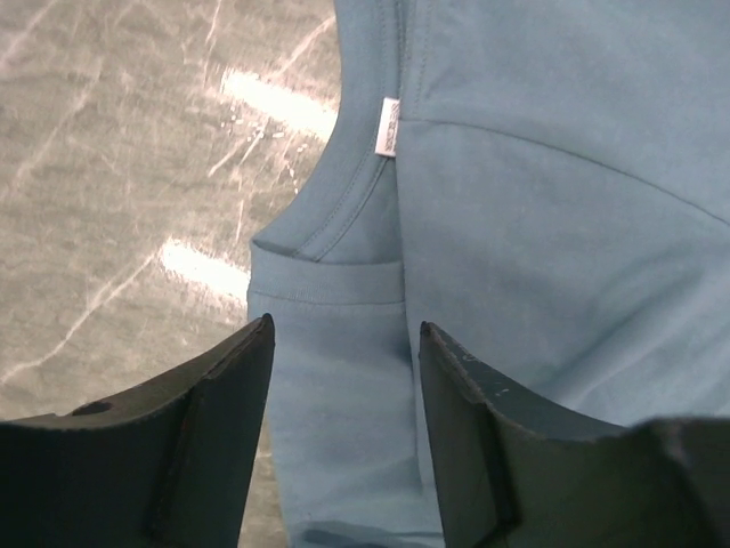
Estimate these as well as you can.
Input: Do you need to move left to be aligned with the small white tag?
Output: no
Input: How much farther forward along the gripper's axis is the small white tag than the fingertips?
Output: Around 10.7 cm to go.
